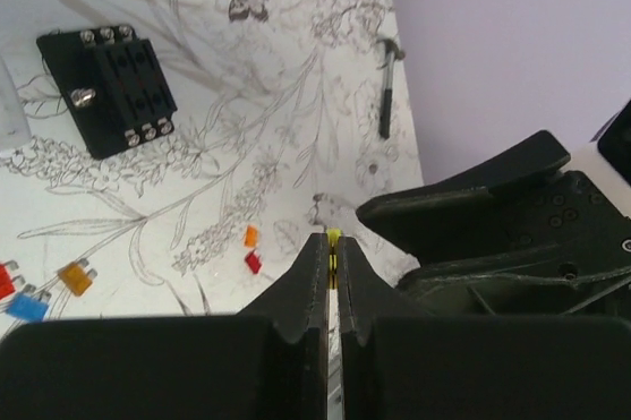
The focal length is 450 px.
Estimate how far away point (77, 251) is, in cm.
28.7
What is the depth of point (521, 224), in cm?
23.8
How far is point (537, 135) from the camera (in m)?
0.244
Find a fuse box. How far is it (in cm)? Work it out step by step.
Location: (107, 87)
Edges: (87, 29), (135, 146)
Size in the image = √((135 − 87)² + (146 − 29)²) = 126 px
Real size ≈ 8.4 cm
Depth = focal length × real size ÷ size in the image = 450 × 8.4 ÷ 126 = 30.0 cm
